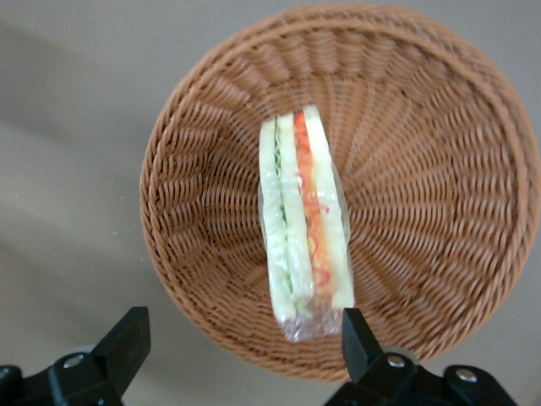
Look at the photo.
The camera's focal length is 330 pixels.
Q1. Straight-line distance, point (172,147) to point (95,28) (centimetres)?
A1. About 13.1 centimetres.

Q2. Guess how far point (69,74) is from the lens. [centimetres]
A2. The camera is 28.6 centimetres from point (69,74).

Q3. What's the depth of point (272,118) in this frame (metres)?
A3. It's about 0.272 metres away.

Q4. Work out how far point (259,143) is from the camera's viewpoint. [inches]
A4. About 9.8 inches.

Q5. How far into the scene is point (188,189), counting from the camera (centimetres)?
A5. Estimated at 28.3 centimetres.

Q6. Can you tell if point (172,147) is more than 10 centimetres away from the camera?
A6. yes

